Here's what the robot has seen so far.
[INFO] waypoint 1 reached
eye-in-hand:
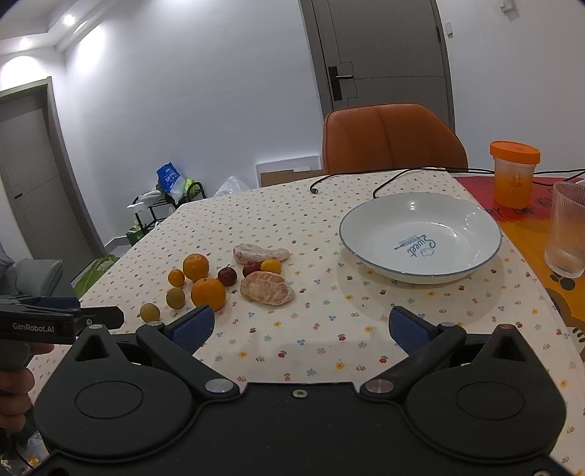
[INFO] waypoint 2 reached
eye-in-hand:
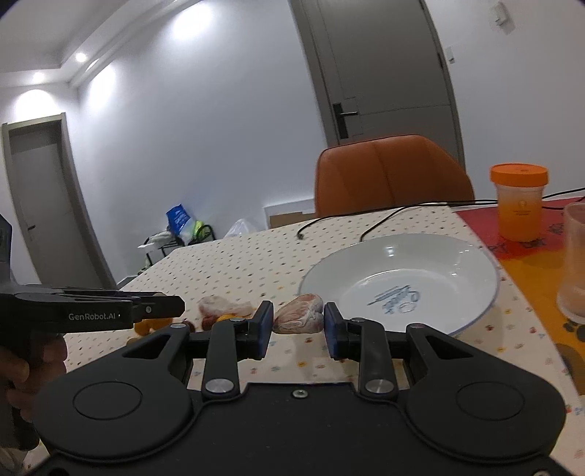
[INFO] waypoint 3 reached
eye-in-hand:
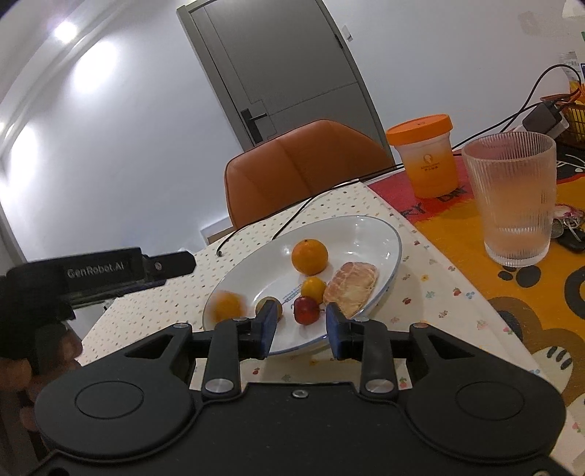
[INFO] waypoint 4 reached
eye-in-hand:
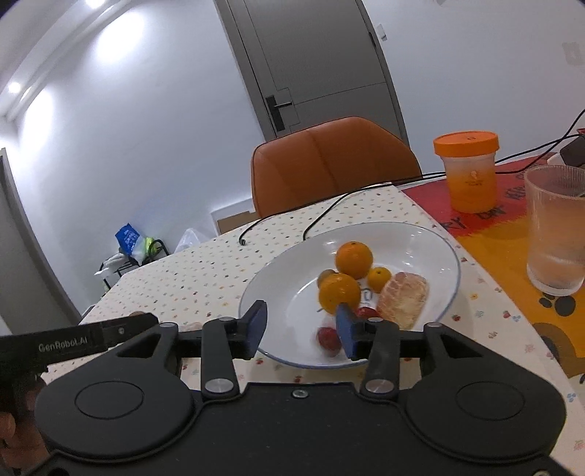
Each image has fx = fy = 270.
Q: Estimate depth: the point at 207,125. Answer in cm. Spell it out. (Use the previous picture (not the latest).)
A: one hundred fifty-eight centimetres
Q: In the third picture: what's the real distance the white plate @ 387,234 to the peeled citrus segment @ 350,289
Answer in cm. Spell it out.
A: seven centimetres
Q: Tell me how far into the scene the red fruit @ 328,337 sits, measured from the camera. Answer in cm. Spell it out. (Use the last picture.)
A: twenty-one centimetres
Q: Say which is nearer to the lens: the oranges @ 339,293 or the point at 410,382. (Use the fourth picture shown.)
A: the point at 410,382
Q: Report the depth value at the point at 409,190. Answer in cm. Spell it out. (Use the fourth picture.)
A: forty-nine centimetres
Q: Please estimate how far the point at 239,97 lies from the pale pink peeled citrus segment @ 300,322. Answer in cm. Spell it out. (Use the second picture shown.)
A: one hundred ninety centimetres
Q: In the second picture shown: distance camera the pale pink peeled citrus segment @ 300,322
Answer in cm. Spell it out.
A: thirteen centimetres
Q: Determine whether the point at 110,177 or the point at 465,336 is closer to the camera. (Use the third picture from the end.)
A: the point at 465,336
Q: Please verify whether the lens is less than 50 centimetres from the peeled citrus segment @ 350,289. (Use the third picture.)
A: yes
